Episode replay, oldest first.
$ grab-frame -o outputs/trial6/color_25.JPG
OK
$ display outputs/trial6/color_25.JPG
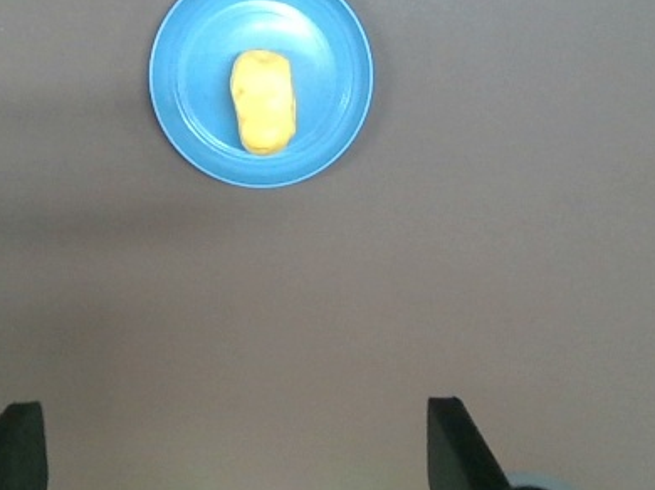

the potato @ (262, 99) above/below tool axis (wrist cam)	up by 7.7 cm
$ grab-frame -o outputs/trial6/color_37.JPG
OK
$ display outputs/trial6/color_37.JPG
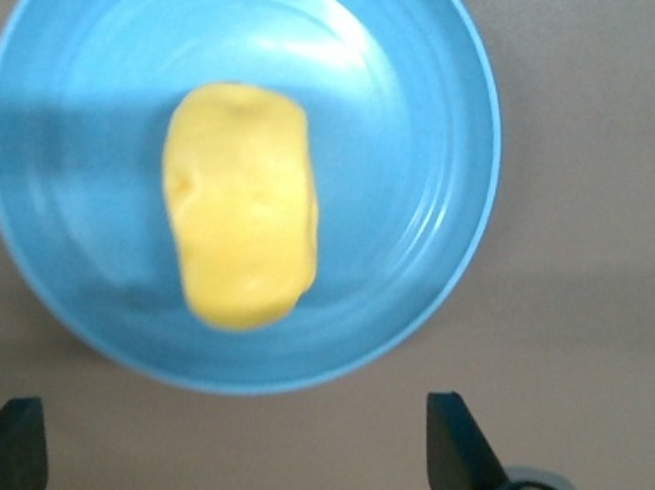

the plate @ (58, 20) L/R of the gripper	left
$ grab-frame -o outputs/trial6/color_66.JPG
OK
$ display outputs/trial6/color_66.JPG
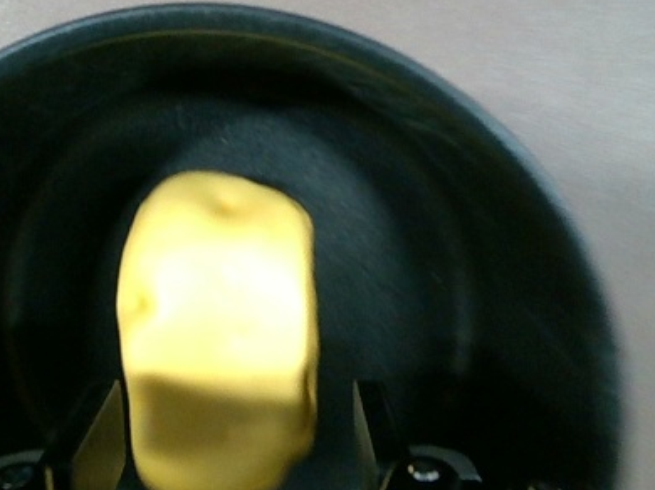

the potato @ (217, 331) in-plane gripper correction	left by 0.5 cm, up by 1.9 cm
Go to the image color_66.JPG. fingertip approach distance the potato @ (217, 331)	0.5 cm
